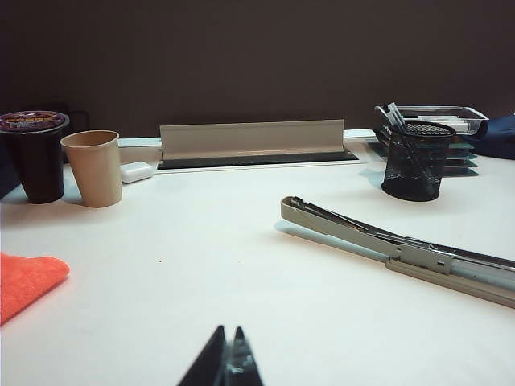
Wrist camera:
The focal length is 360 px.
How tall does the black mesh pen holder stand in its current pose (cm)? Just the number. 10
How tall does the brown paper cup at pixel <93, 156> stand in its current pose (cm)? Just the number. 9
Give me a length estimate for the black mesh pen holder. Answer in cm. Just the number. 12
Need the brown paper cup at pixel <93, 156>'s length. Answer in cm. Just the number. 11
